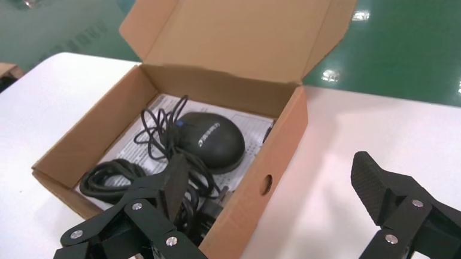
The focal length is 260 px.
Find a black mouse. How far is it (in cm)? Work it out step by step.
Pixel: (212, 139)
Edge pixels: (196, 155), (227, 118)
Size in the image = sqrt((227 - 196)^2 + (155 - 118)^2) = 48 px
True size ≈ 5.1 cm
Distance = focal length * true size / size in the image = 260 * 5.1 / 48 = 27.6 cm
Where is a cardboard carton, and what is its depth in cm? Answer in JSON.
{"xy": [230, 51], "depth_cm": 29.8}
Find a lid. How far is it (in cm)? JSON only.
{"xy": [263, 39], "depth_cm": 28.6}
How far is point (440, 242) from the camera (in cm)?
9.5
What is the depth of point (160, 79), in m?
0.360
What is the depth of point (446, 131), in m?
0.248
